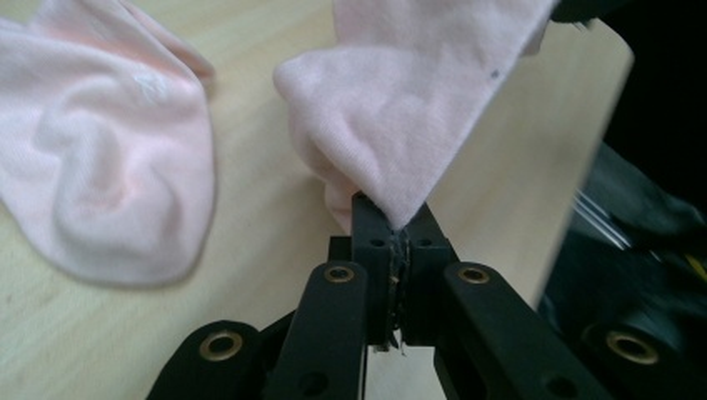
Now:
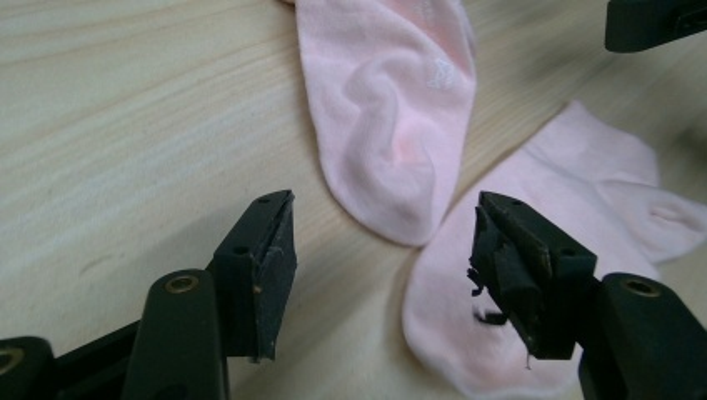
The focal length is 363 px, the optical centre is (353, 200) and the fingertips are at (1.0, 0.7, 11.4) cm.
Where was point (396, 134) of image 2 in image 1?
[125, 168]
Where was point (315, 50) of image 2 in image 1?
out of view
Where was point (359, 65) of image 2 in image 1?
[44, 110]
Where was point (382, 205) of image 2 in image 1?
[99, 254]
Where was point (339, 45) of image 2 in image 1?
[13, 95]
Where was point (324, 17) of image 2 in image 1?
out of view
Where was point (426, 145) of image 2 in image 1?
[161, 170]
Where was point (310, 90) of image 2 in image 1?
out of view
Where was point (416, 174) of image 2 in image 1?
[141, 207]
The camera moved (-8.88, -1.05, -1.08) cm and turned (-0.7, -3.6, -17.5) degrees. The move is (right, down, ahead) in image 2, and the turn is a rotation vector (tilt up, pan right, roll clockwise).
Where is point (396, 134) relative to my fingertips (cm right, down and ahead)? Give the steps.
In image 1: (125, 168)
Lens distortion: small
With the camera's turn undone = (125, 168) rotated by (0.7, 3.6, 17.5) degrees = (175, 103)
Parallax in x = 175 - 396 = -221 px
Pixels from centre = 175 - 353 = -178 px
Depth = (focal length * move right - pixels from centre * move ahead) / parallax = (363 * (-8.88) - (-178) * (-1.08)) / (-221) = (-3223.44 - 192.24) / (-221) = -3415.68 / (-221) = 15.5 cm
Right of the camera = (x - centre x) * depth / focal length = (396 - 353) * 15.5 / 363 = 1.8 cm
Down from the camera = (y - centre y) * depth / focal length = (134 - 200) * 15.5 / 363 = -2.8 cm
Offset = (right, down, depth) - fingertips = (1.8, -2.8, 15.5) - (1.0, 0.7, 11.4) = (0.8, -3.5, 4.1) cm
If I closed now, would that point be between the fingertips? no
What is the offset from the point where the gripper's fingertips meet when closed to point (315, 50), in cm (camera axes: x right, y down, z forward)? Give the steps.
In image 1: out of view, so can't triangulate
Depth ~ 14.1 cm
Right of the camera = (x - centre x) * depth / focal length = (315 - 353) * 14.1 / 363 = -1.5 cm
Down from the camera = (y - centre y) * depth / focal length = (50 - 200) * 14.1 / 363 = -5.8 cm
Offset = (right, down, depth) - fingertips = (-1.5, -5.8, 14.1) - (1.0, 0.7, 11.4) = (-2.5, -6.5, 2.7) cm
If I closed now, would that point be between the fingertips? no
